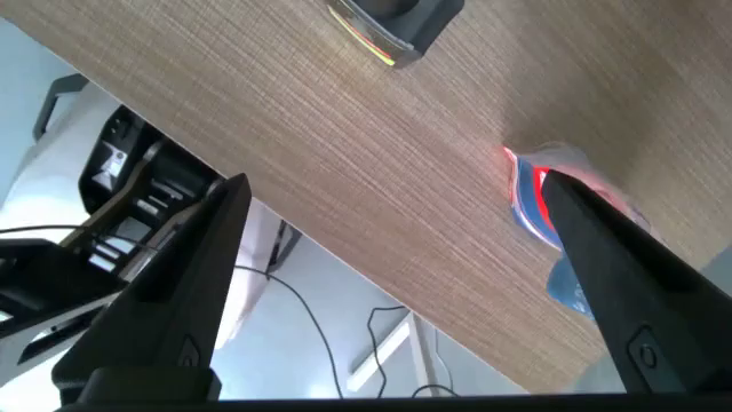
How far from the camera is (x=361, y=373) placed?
125.4 centimetres

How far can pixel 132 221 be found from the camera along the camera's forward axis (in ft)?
2.617

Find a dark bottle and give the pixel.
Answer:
[395, 29]

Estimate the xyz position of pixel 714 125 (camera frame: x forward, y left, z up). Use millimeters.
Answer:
(255, -239, 54)

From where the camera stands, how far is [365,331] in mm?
1229

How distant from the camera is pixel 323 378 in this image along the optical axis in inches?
51.28

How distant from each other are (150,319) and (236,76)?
8.33 inches

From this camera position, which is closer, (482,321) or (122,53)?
(122,53)

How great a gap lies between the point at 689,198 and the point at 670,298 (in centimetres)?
26.5

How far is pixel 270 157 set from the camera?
0.866 ft

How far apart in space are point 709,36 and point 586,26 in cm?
8.0

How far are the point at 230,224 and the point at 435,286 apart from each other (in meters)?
0.220

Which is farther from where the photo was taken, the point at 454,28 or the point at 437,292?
the point at 437,292

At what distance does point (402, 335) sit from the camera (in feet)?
3.991

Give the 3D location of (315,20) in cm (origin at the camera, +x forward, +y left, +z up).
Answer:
(23.7, 3.2, 11.8)

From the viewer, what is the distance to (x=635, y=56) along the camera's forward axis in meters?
0.243

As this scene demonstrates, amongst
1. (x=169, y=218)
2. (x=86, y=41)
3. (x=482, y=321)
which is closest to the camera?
(x=86, y=41)

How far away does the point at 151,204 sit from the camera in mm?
811
